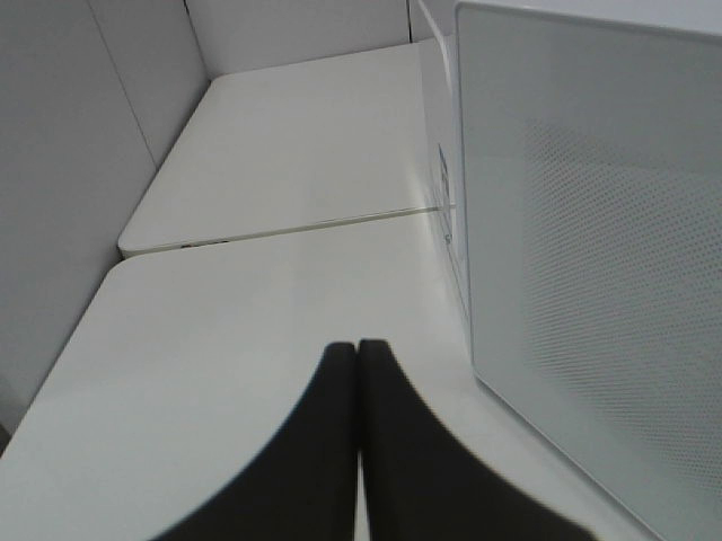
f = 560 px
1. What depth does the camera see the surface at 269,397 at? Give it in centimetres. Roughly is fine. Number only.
40
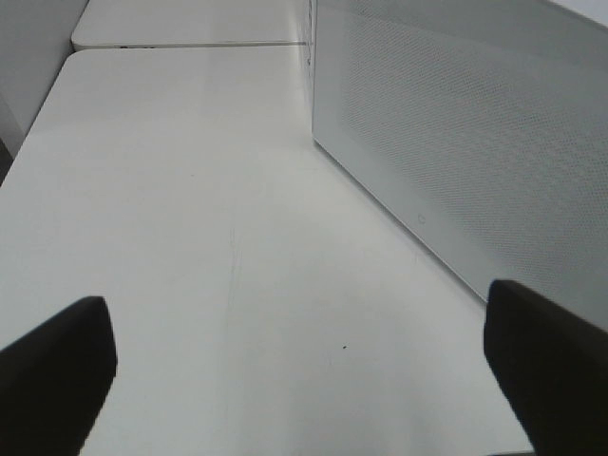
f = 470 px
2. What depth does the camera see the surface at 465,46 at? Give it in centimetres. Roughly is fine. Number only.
30
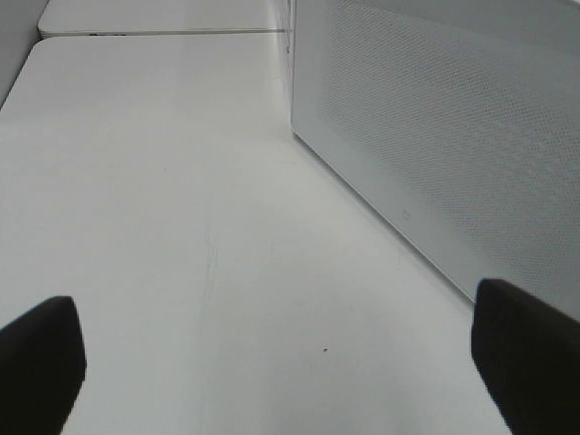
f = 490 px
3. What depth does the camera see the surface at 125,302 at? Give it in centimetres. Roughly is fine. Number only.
42
